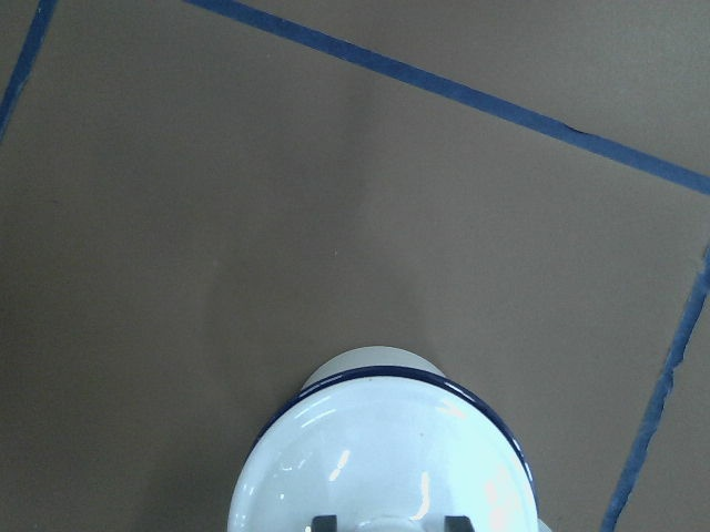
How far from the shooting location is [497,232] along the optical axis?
28.6 cm

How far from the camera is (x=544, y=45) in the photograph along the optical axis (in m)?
0.28

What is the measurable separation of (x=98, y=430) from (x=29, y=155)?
15.7 centimetres

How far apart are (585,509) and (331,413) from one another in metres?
0.20

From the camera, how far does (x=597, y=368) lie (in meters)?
0.29

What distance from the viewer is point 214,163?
28.5 centimetres

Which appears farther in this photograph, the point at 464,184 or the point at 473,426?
the point at 464,184

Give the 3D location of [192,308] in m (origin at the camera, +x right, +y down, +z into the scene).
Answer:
(-0.090, 0.022, 0.286)

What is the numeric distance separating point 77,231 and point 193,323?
8.2 centimetres

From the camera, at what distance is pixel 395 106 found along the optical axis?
0.935 ft

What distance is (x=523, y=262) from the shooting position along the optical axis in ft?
0.94

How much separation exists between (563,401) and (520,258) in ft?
0.27

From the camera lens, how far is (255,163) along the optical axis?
285 mm

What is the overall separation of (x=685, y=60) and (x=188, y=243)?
0.963 feet

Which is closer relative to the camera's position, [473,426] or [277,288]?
[473,426]

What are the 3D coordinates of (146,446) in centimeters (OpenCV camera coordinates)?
(-11.6, 9.8, 28.6)

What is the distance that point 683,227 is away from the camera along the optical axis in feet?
0.94

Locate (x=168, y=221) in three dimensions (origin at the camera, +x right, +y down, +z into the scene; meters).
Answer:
(-0.103, -0.027, 0.285)

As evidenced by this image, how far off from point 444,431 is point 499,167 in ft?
0.55

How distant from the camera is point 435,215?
11.25 inches
